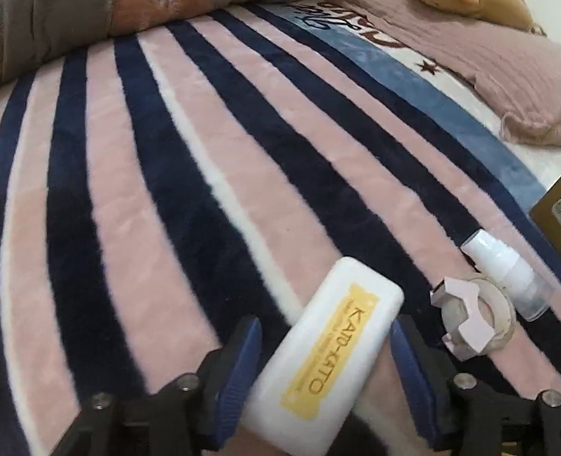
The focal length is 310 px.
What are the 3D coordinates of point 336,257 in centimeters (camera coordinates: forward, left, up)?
(14.6, -2.6, -1.4)

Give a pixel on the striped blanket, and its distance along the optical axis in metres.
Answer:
[150,183], 0.164 metres

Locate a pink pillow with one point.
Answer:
(529, 67)

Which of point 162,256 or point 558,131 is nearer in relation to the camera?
point 162,256

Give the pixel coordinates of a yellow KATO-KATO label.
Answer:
(325,363)

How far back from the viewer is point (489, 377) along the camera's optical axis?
0.112 metres

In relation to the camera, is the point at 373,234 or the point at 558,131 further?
the point at 558,131

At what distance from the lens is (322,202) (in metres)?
0.166

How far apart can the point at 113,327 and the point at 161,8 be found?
380 millimetres

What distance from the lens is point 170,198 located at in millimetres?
158

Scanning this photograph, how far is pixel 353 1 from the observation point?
0.425 metres

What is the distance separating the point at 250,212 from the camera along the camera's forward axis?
0.516 feet

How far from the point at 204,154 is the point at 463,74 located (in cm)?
31.3

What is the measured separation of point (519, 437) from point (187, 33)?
1.422 ft

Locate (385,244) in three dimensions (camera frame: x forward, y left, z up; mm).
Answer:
(154, -54, -9)

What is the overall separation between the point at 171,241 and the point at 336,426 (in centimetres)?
10.8

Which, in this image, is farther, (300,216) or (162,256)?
(300,216)

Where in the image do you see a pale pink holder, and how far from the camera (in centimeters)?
[476,317], 11.5 centimeters

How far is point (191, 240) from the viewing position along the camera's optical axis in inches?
5.67

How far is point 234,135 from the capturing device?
0.194 metres

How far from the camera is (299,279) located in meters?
0.138

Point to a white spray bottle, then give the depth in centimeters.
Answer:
[506,272], 13.0 centimeters
